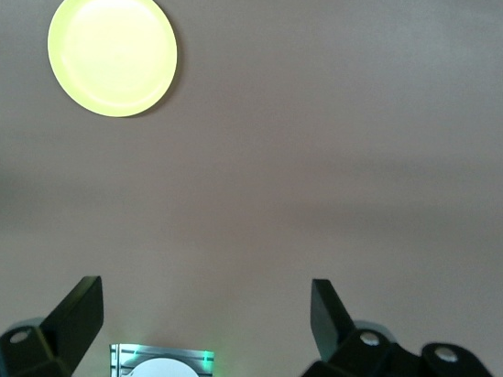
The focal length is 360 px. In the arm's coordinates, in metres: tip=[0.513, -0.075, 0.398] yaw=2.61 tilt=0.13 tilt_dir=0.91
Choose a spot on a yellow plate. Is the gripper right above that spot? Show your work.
Yellow plate: pixel (114, 49)
Spot straight below the gripper: (228, 135)
Error right in the image ~ -0.163 m
Error up in the image ~ 0.130 m
Image right, in the arm's axes = (cos(yaw), sin(yaw)) = (cos(2.61), sin(2.61)) = (-0.862, 0.507)
Image up, in the arm's axes = (-sin(yaw), cos(yaw)) = (-0.507, -0.862)
Move = error right * image right + error up * image up = -0.163 * (-0.862, 0.507) + 0.130 * (-0.507, -0.862) = (0.075, -0.195) m
Target = tip + move = (0.513, -0.075) + (0.075, -0.195) = (0.588, -0.270) m
Distance to move = sqrt(0.075**2 + (-0.195)**2) = 0.209 m
Lined up (within 0.02 m)? 0.209 >= 0.02, so no
